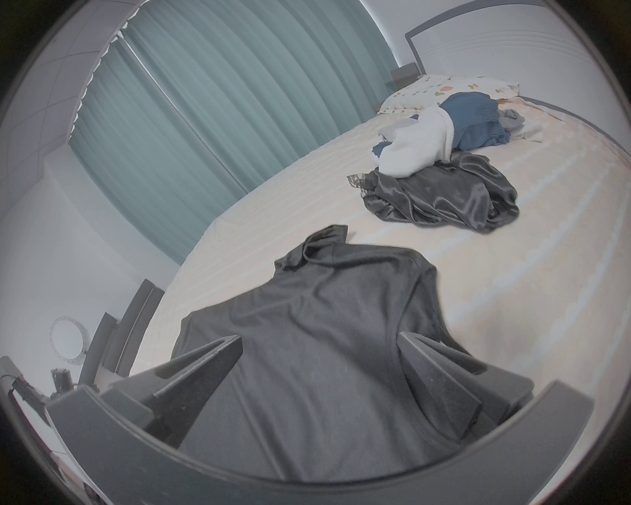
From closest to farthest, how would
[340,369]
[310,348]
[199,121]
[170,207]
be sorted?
[340,369], [310,348], [199,121], [170,207]

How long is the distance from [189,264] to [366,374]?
1.09 metres

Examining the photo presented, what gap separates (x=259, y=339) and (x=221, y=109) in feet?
5.46

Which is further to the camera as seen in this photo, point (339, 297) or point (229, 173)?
point (229, 173)

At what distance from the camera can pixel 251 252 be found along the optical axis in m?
0.47

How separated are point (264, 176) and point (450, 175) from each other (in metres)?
1.53

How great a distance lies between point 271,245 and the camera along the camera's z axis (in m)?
0.42

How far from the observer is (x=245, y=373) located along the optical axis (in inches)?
7.94

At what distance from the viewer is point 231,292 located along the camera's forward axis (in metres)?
0.38

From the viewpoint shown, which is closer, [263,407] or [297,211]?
[263,407]

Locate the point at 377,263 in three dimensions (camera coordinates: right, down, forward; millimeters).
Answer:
(78, 13, 208)

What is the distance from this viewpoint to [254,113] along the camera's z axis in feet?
3.56

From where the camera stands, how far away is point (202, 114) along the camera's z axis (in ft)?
3.34

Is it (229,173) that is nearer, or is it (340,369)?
(340,369)

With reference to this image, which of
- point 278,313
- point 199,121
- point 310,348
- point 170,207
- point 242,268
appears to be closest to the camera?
point 310,348

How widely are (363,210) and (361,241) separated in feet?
0.27

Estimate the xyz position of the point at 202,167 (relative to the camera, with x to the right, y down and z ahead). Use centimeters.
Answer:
(-106.0, -79.9, 131.3)

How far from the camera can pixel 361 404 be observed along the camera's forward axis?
0.400 ft

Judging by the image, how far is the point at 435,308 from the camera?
13.6 cm

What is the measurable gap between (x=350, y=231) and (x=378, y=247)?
0.09 m

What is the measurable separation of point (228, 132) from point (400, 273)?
1.65 meters

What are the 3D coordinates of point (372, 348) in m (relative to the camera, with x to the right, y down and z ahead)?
(0.057, 0.096, 0.152)

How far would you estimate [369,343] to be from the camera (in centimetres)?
15.7
